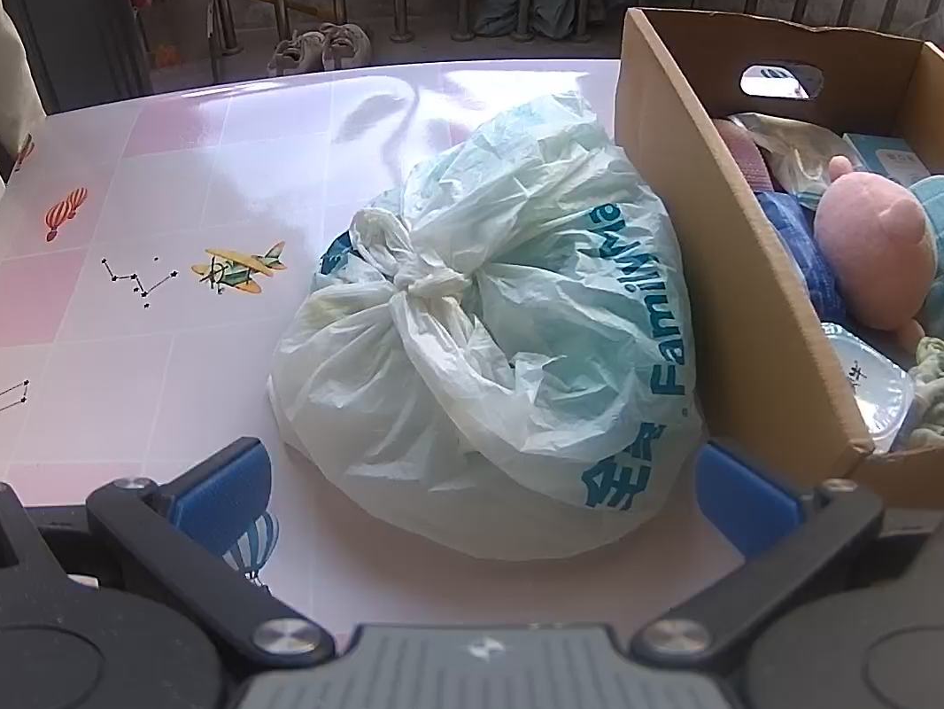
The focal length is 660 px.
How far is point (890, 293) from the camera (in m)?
0.335
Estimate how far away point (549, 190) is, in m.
0.322
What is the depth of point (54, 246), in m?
0.448
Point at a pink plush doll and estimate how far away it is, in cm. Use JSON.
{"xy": [873, 235], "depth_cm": 33.2}
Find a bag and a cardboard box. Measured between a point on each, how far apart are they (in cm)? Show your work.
Bag: pixel (484, 363), depth ≈ 27.4 cm
Cardboard box: pixel (775, 391), depth ≈ 25.5 cm
Offset in the image plane ≈ 12.2 cm
Depth offset = 27.4 - 25.5 = 1.9 cm
Straight-line distance = √(offset in the image plane² + depth offset²) = √(12.2² + 1.9²) = 12.3 cm
